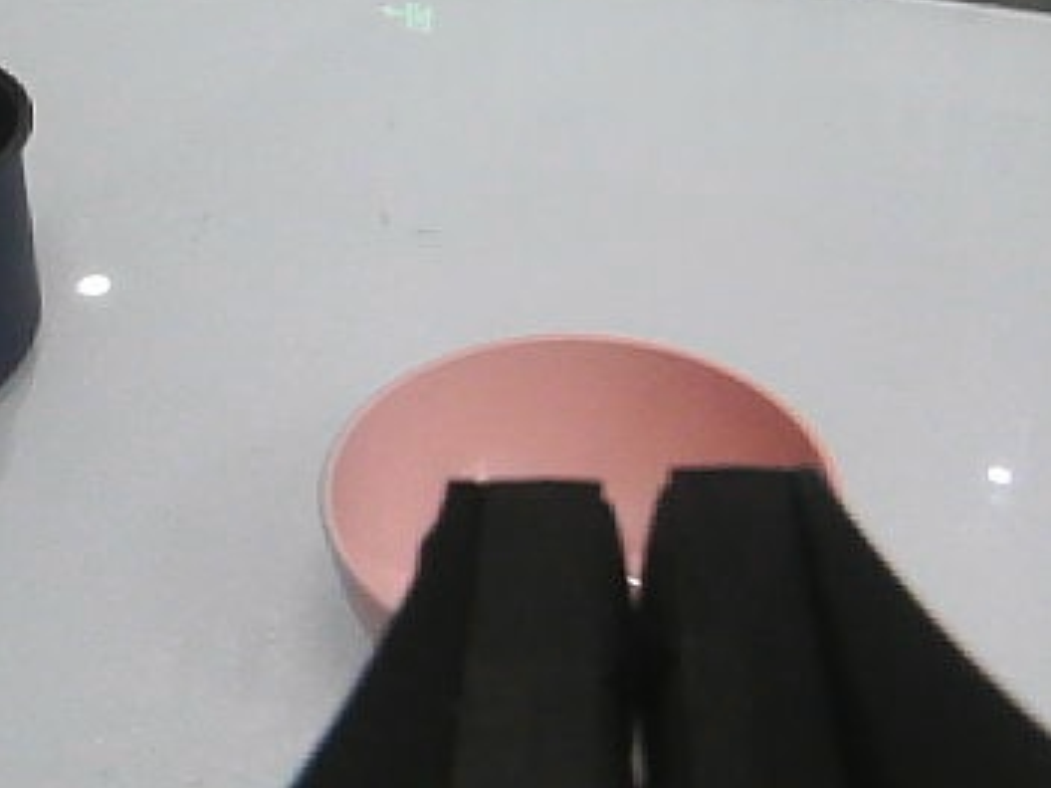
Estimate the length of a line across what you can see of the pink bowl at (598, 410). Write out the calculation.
True size ≈ 13.1 cm
Opposite edges: (325, 510), (786, 409)
Size in the image = √((786 - 325)² + (510 - 409)²) = 472 px
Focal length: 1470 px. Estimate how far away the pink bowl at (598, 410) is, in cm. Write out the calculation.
Depth = focal length · true size / size in the image = 1470 · 13.1 / 472 = 40.8 cm
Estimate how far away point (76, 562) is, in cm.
43.1
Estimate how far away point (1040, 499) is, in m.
0.482
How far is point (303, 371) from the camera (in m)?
0.521
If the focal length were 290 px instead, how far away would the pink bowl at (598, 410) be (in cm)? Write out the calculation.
Depth = focal length · true size / size in the image = 290 · 13.1 / 472 = 8.0 cm
